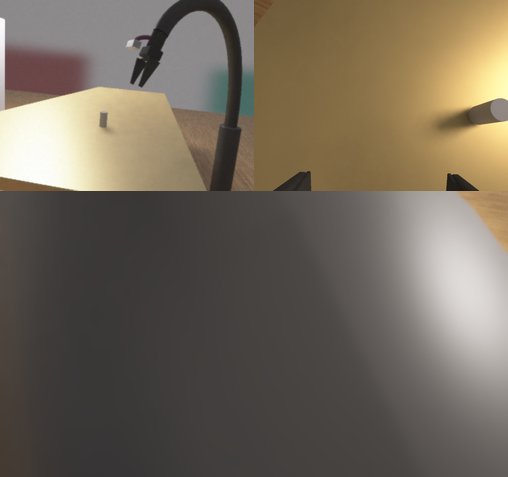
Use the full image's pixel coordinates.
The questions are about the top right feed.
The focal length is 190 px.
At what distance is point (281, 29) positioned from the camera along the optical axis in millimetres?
327

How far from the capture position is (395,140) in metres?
0.288

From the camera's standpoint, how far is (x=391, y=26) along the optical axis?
0.333 meters

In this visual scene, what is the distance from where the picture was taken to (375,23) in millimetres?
333

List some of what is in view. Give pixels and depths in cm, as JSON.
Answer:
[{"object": "cylinder", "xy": [492, 112], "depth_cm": 24.0}]

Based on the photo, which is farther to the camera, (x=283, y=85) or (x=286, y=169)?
(x=283, y=85)

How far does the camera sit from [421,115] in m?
0.298

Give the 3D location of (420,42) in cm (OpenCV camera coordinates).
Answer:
(7.0, -9.3, 32.7)

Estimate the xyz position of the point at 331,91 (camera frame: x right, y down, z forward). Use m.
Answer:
(-0.079, -0.006, 0.304)

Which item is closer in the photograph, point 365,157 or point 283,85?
point 365,157

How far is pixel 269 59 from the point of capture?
1.032 feet

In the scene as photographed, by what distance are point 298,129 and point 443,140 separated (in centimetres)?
22.4

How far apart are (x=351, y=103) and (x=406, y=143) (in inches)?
4.17

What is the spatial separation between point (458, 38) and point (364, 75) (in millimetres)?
180

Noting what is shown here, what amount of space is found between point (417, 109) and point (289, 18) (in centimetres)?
27.3

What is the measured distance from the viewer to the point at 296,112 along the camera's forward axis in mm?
295

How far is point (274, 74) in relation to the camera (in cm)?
30.9
